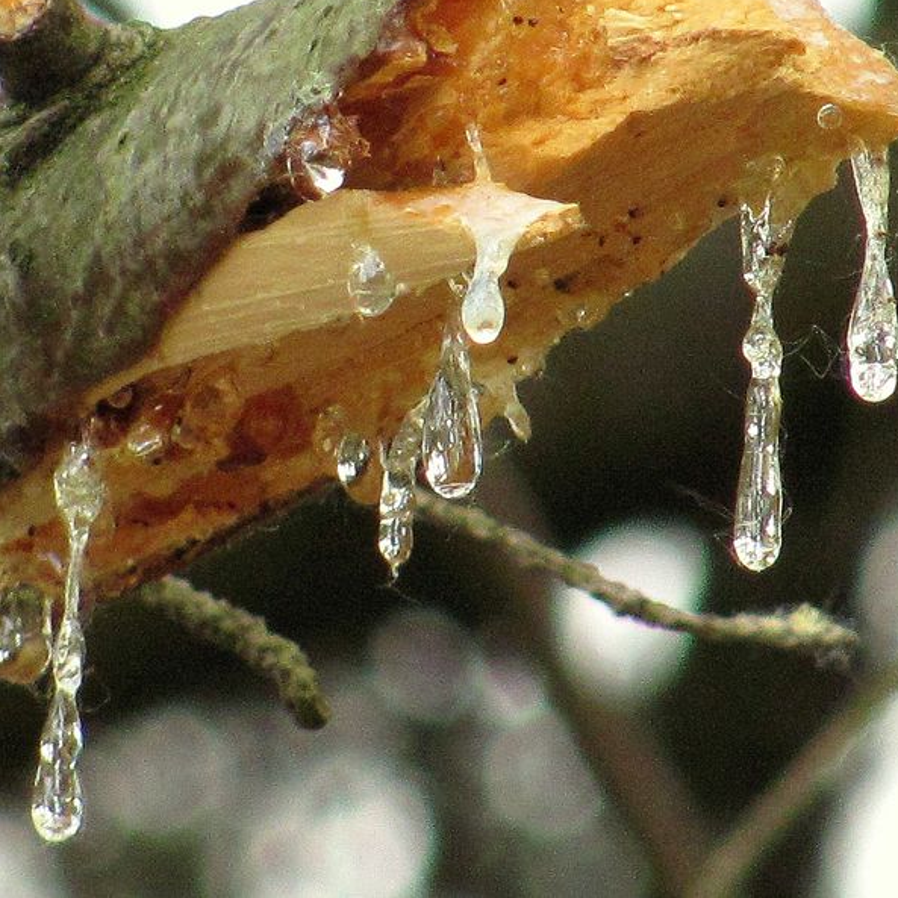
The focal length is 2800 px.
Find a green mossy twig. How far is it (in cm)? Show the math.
Position in the image: (642, 606)
Opposite edges: (418, 509), (848, 657)
Apparent size = sqrt((848 - 418)^2 + (657 - 509)^2) = 455 px
Physical size ≈ 4.3 cm
Distance from the camera = focal length * physical size / apparent size = 2800 * 4.3 / 455 = 26.5 cm
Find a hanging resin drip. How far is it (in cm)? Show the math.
Position in the image: (65, 656)
Opposite edges: (53, 841), (84, 438)
Apparent size = sqrt((84 - 53)^2 + (841 - 438)^2) = 404 px
Physical size ≈ 3.3 cm
Distance from the camera = focal length * physical size / apparent size = 2800 * 3.3 / 404 = 22.9 cm
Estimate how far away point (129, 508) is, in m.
0.228
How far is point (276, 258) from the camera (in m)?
0.197
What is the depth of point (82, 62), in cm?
20.8
